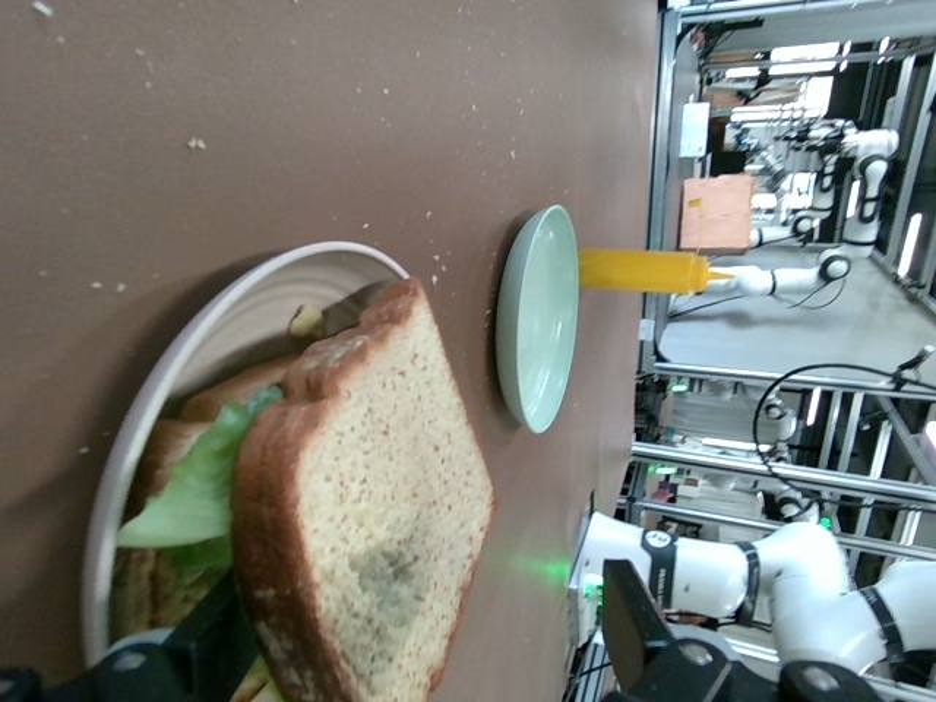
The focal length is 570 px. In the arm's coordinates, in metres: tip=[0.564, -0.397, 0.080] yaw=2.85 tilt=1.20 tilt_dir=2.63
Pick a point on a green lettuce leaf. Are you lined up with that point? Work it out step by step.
Green lettuce leaf: at (199, 476)
Spot straight below the gripper: (394, 560)
Gap right in the picture ≈ -0.031 m
Gap up in the picture ≈ 0.038 m
Picture right, in the arm's axes = (cos(yaw), sin(yaw)) = (cos(2.85), sin(2.85)) = (-0.958, 0.287)
Picture up, in the arm's axes = (-sin(yaw), cos(yaw)) = (-0.287, -0.958)
Move = gap right × picture right + gap up × picture up = -0.031 × (-0.958, 0.287) + 0.038 × (-0.287, -0.958) = (0.019, -0.045) m
Goal = tip + move = (0.564, -0.397) + (0.019, -0.045) = (0.583, -0.442) m
Distance to move = √(0.019² + (-0.045)²) = 0.049 m
Lined up (within 0.02 m)? 0.049 ≥ 0.02, so no
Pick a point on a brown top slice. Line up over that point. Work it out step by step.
Brown top slice: at (373, 497)
Spot straight below the gripper: (394, 560)
Gap right in the picture ≈ -0.002 m
Gap up in the picture ≈ 0.022 m
Picture right, in the arm's axes = (cos(yaw), sin(yaw)) = (cos(2.85), sin(2.85)) = (-0.958, 0.287)
Picture up, in the arm's axes = (-sin(yaw), cos(yaw)) = (-0.287, -0.958)
Move = gap right × picture right + gap up × picture up = -0.002 × (-0.958, 0.287) + 0.022 × (-0.287, -0.958) = (-0.004, -0.022) m
Goal = tip + move = (0.564, -0.397) + (-0.004, -0.022) = (0.560, -0.419) m
Distance to move = √((-0.004)² + (-0.022)²) = 0.022 m
Lined up already (within 0.02 m)? 0.022 ≥ 0.02, so no
